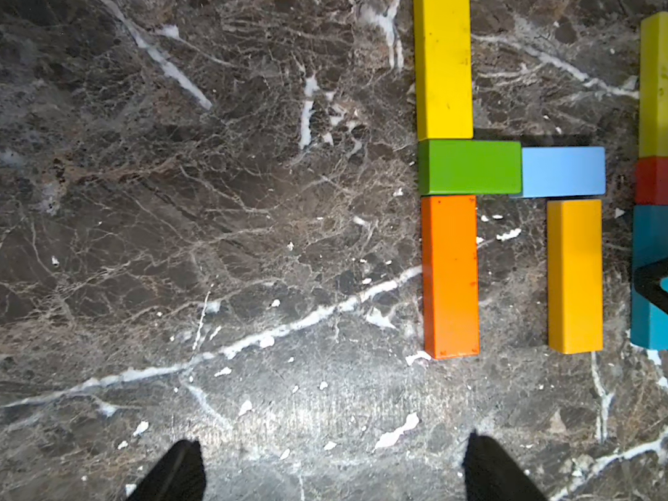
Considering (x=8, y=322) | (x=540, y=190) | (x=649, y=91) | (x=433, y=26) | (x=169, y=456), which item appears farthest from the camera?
(x=649, y=91)

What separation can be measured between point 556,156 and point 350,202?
0.131 meters

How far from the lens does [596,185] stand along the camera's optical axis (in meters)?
0.263

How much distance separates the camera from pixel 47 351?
0.211 m

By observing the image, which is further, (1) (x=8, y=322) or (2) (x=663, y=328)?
(2) (x=663, y=328)

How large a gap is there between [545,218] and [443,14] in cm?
13.7

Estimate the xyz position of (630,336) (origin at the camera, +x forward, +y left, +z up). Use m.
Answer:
(0.295, -0.205, -0.054)

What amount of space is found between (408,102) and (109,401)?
8.90 inches

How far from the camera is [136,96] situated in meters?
0.211

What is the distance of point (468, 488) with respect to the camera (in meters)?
0.099

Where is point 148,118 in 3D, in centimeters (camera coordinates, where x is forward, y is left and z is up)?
(21.3, 9.8, 6.5)

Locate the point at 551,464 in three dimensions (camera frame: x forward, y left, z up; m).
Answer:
(0.287, -0.144, -0.132)

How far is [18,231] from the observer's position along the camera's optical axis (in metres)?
0.204

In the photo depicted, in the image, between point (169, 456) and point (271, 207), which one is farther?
point (271, 207)

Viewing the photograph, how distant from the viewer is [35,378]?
8.32 inches

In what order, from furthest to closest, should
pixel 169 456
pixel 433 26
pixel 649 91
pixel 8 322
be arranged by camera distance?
pixel 649 91
pixel 433 26
pixel 8 322
pixel 169 456

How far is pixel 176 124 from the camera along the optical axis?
21.7 centimetres

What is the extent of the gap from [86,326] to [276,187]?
119 millimetres

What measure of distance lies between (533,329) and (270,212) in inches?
7.29

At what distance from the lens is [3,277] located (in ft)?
0.670

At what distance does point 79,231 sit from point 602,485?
0.362 metres

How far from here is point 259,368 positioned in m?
0.237

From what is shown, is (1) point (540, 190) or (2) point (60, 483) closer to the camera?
(2) point (60, 483)
